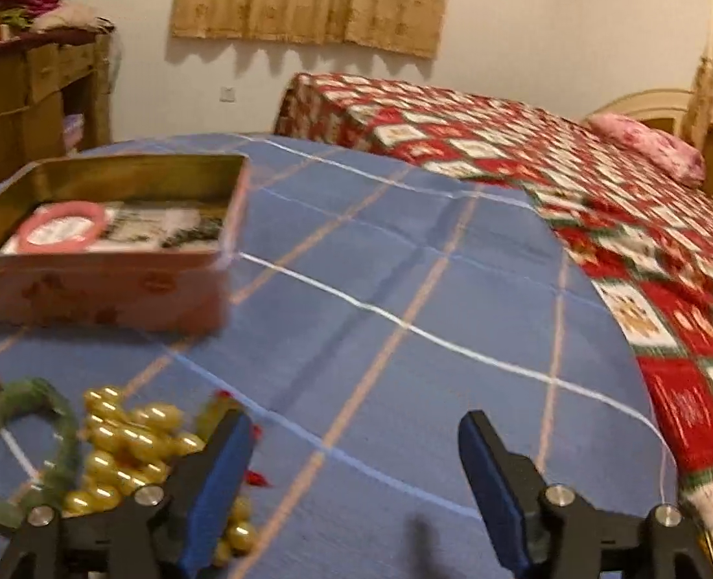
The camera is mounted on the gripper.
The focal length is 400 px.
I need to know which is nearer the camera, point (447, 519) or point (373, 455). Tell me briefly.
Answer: Point (447, 519).
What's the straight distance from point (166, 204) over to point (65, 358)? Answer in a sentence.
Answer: It comes to 6.9 in.
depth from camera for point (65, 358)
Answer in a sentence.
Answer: It's 6.5 in away.
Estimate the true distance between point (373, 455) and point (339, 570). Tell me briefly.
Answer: Roughly 2.1 in in a straight line.
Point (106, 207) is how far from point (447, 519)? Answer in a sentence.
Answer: I'd say 13.2 in.
